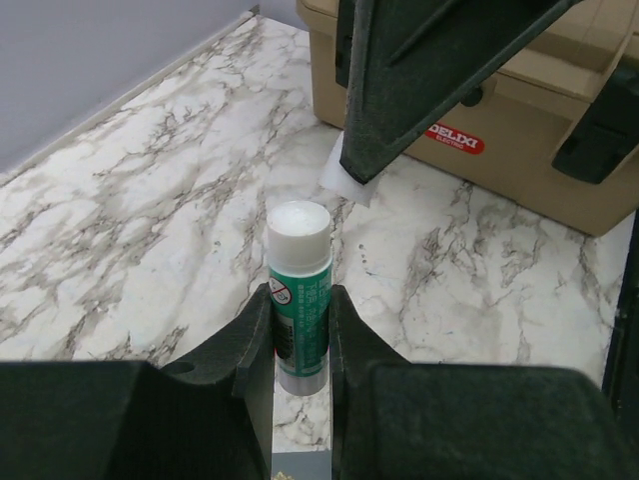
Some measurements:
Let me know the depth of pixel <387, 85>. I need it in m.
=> 0.123
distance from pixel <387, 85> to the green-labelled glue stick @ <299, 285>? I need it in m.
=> 0.068
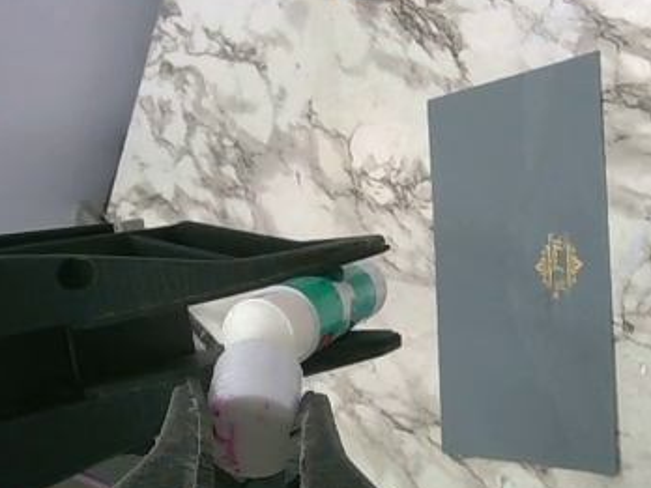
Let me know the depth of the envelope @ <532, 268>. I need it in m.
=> 0.415
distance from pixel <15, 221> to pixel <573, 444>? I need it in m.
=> 0.619
